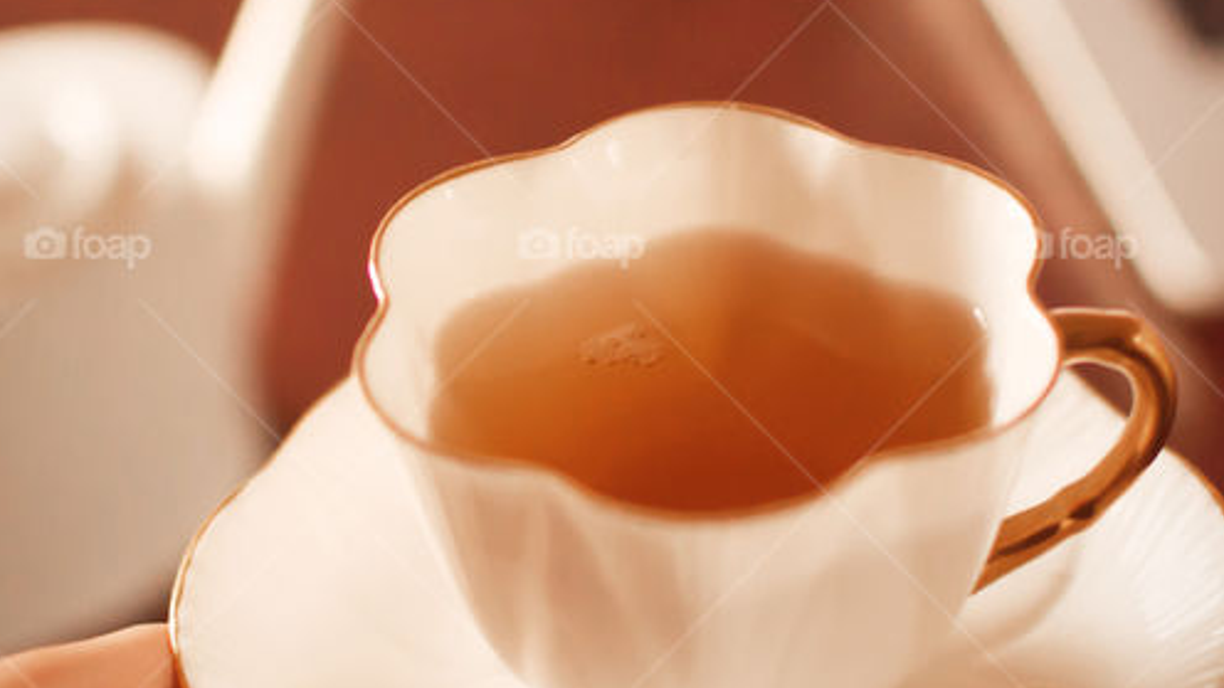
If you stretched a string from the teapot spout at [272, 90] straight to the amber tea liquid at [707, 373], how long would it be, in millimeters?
89 mm.
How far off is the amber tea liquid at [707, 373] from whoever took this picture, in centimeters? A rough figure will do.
37 cm.
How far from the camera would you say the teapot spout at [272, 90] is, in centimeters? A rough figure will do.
40 cm.
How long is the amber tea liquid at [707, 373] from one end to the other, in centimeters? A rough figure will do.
8 cm.
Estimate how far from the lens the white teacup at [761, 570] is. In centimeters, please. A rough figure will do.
31 cm.
